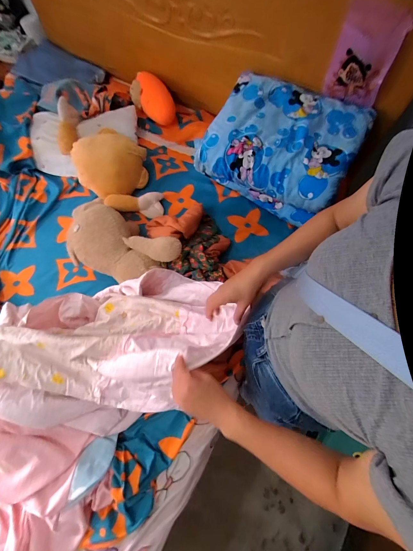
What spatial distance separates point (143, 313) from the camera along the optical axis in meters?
0.759

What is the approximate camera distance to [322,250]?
31.6 centimetres

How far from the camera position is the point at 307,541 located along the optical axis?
3.545 ft

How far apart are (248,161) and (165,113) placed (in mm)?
646

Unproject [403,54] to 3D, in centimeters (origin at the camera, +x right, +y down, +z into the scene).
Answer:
(61.8, -69.3, 75.8)

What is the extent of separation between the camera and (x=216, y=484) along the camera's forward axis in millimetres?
1096

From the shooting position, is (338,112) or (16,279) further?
(16,279)

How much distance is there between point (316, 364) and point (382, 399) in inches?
2.57

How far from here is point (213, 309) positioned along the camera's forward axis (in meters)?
0.517

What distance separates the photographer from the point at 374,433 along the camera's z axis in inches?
8.64

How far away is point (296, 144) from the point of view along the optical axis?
836 mm

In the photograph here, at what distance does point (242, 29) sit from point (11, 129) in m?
1.110

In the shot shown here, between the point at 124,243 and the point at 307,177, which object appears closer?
the point at 307,177

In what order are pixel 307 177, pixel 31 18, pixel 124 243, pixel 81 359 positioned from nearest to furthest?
pixel 81 359, pixel 307 177, pixel 124 243, pixel 31 18

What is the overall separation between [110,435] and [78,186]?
998 millimetres

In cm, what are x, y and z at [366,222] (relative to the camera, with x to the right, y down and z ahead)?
(17.9, -6.0, 27.5)

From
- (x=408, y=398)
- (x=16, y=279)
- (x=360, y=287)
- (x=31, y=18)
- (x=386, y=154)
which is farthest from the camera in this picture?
(x=31, y=18)

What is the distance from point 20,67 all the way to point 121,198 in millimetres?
1141

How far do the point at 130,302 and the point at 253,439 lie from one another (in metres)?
0.521

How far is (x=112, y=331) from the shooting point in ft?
2.357

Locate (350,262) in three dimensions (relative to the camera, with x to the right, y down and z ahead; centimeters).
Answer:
(15.8, -1.5, 27.1)

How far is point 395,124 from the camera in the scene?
95.2 cm

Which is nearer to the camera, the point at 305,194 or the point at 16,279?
the point at 305,194
